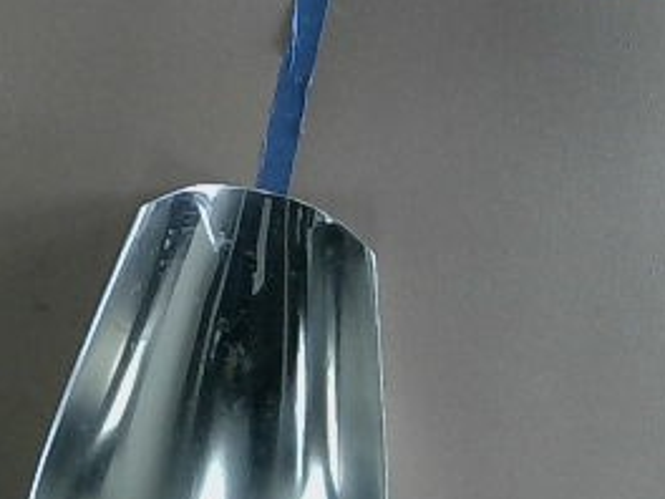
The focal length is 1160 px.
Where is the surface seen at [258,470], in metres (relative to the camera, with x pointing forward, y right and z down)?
(0.330, -0.021, 0.062)

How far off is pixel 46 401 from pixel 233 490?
67 mm

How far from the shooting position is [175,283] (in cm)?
33.5

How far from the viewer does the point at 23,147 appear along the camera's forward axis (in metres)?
0.350

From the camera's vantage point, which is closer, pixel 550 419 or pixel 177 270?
pixel 177 270

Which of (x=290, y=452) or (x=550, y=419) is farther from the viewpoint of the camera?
(x=550, y=419)

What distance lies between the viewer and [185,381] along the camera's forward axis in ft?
1.083

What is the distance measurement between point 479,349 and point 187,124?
0.112 metres

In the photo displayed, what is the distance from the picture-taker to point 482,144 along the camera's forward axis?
0.363 meters

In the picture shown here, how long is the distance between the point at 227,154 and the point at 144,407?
8.2 cm

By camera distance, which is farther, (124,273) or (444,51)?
(444,51)

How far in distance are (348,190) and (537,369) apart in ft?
0.256

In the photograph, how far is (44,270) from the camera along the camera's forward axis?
1.152 feet

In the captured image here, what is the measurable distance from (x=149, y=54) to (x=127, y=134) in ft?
0.085

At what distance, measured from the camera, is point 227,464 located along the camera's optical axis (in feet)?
1.077

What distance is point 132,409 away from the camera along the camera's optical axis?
325 millimetres

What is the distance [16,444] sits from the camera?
35.1 cm

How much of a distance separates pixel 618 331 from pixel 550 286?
0.024 meters

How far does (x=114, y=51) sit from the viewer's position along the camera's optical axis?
35.2 cm

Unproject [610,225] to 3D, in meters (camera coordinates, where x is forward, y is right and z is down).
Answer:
(0.367, 0.083, -0.007)

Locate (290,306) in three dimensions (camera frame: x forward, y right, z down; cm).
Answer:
(33.9, -1.2, 1.6)
